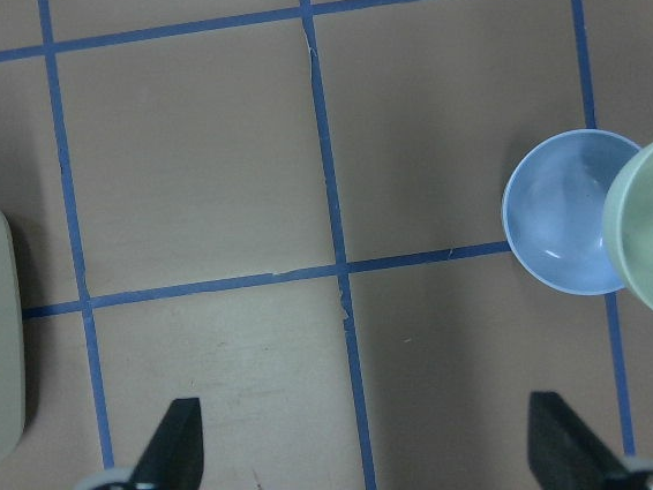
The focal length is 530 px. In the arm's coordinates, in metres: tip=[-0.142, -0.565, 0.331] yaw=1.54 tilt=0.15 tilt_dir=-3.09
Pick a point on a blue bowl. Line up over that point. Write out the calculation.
Blue bowl: at (556, 189)
Where the gripper would land: (342, 289)
Error right in the picture ≈ 0.192 m
Error up in the picture ≈ 0.085 m
Picture right, in the arm's axes = (cos(yaw), sin(yaw)) = (cos(1.54), sin(1.54)) = (0.031, 1.000)
Picture up, in the arm's axes = (-sin(yaw), cos(yaw)) = (-1.000, 0.031)
Move = error right * picture right + error up * picture up = 0.192 * (0.031, 1.000) + 0.085 * (-1.000, 0.031) = (-0.079, 0.195) m
Target = tip + move = (-0.142, -0.565) + (-0.079, 0.195) = (-0.221, -0.370) m
Length of the move = sqrt((-0.079)^2 + 0.195^2) = 0.210 m
Already lined up (within 0.02 m)? 0.210 >= 0.02, so no
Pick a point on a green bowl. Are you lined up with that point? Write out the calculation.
Green bowl: at (644, 221)
Where the gripper would land: (342, 289)
Error right in the picture ≈ 0.241 m
Error up in the picture ≈ 0.054 m
Picture right, in the arm's axes = (cos(yaw), sin(yaw)) = (cos(1.54), sin(1.54)) = (0.031, 1.000)
Picture up, in the arm's axes = (-sin(yaw), cos(yaw)) = (-1.000, 0.031)
Move = error right * picture right + error up * picture up = 0.241 * (0.031, 1.000) + 0.054 * (-1.000, 0.031) = (-0.047, 0.243) m
Target = tip + move = (-0.142, -0.565) + (-0.047, 0.243) = (-0.189, -0.322) m
Length of the move = sqrt((-0.047)^2 + 0.243^2) = 0.248 m
Lined up (within 0.02 m)? 0.248 >= 0.02, so no
